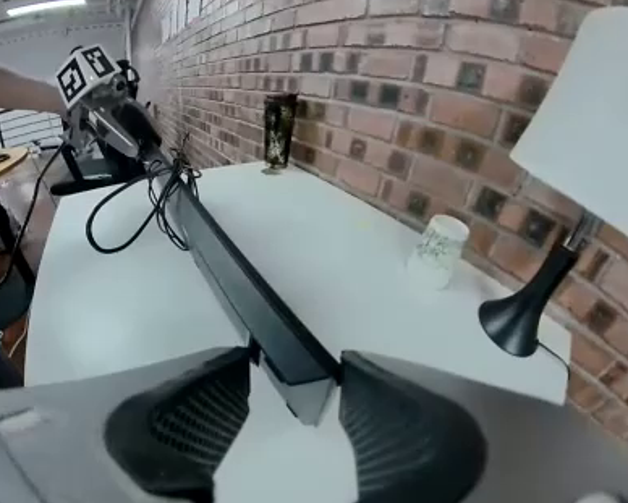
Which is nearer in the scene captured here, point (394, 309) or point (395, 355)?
point (395, 355)

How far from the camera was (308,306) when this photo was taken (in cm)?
28.4

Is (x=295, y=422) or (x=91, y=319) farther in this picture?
(x=91, y=319)

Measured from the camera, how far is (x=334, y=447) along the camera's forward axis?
169 mm

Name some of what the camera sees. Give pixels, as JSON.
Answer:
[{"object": "keyboard", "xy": [243, 287]}]

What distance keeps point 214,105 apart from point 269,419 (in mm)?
1260

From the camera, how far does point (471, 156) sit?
349 mm

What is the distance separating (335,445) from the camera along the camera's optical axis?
0.559 feet

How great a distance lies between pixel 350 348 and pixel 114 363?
0.233 m

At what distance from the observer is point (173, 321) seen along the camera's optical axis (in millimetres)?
232

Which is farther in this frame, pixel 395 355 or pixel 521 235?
pixel 521 235

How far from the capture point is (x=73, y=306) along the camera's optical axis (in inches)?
8.23

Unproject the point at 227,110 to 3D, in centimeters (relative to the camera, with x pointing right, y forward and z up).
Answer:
(-36.9, 91.7, 60.8)

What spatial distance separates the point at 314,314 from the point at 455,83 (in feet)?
1.364

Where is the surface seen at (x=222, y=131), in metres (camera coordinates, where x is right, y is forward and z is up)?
(-0.421, 1.008, 0.555)

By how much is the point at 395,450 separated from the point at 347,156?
55.5 cm

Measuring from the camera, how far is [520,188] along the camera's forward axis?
1.013ft

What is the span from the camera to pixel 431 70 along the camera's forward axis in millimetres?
337
